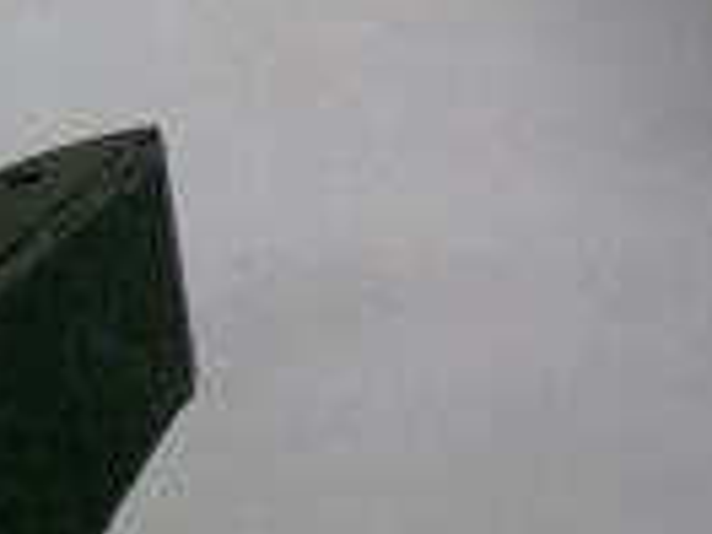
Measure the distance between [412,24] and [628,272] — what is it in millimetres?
69

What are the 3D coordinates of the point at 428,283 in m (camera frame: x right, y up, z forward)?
(0.011, -0.002, 0.179)

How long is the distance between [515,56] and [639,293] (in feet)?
0.19

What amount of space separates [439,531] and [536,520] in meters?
0.01

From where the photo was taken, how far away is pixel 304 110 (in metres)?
0.20

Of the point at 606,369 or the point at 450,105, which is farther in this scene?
the point at 450,105

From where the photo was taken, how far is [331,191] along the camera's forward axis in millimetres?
191

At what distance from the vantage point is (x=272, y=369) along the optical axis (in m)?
0.17

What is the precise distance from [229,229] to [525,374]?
51mm

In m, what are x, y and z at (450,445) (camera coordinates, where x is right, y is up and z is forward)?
(0.013, -0.024, 0.161)

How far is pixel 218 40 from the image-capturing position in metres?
0.21

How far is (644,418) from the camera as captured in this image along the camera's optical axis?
0.16 meters

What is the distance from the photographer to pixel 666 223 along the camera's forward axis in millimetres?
187

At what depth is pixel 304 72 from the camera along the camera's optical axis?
0.21 m

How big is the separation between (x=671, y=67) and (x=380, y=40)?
0.178 ft

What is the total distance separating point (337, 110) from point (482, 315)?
0.162 ft

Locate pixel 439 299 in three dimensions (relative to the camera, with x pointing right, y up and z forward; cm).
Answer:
(1.3, -0.5, 17.7)

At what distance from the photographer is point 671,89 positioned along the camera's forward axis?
0.686 feet

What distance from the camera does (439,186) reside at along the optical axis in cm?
19.2
